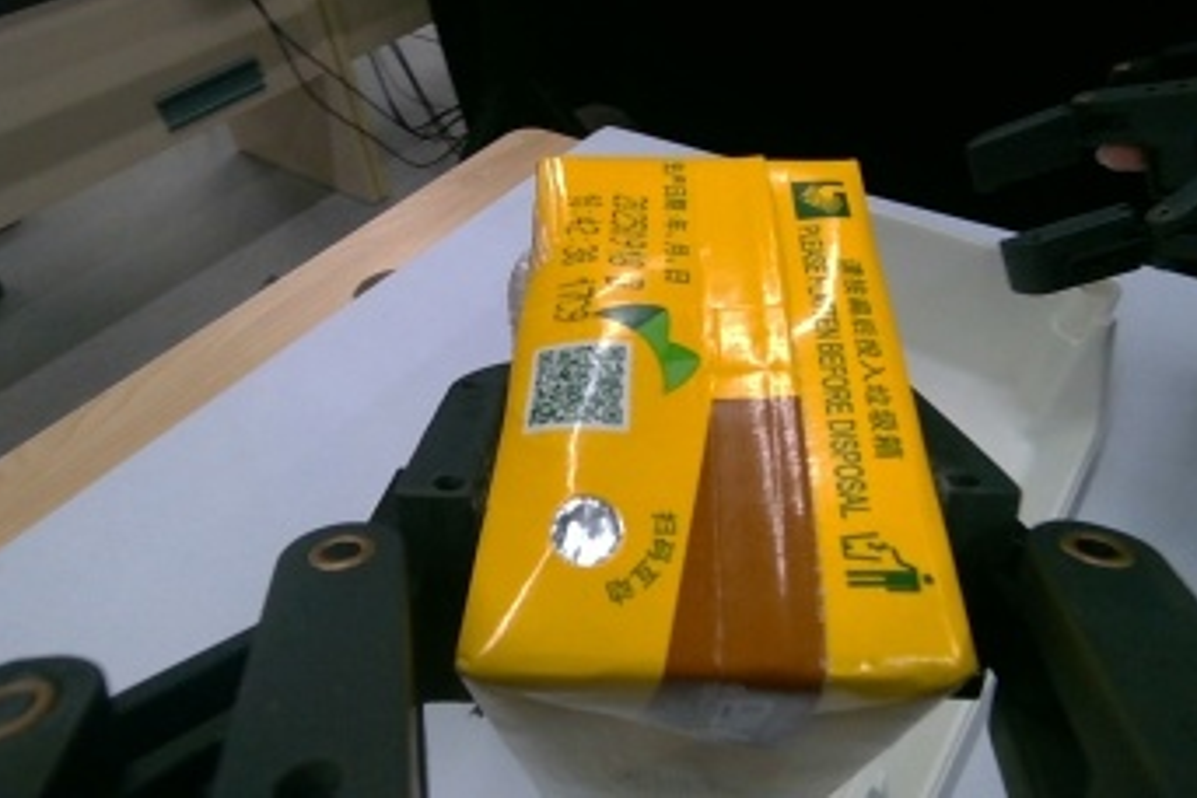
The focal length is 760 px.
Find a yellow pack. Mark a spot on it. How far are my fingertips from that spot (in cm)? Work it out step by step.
Where the fingertips would meet: pixel (661, 428), depth ~ 11.4 cm
Yellow pack: pixel (715, 596), depth ~ 6.6 cm
Forward = object depth - fingertip depth = 6.6 - 11.4 = -4.8 cm
Right of the fingertips ~ 0.1 cm
Down from the fingertips ~ 1.2 cm
Distance = sqrt(forward**2 + right**2 + down**2) = sqrt((-4.8)**2 + 0.1**2 + 1.2**2) = 4.9 cm
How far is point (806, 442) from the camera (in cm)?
7.5
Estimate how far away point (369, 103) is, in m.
1.651
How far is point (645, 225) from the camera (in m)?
0.092
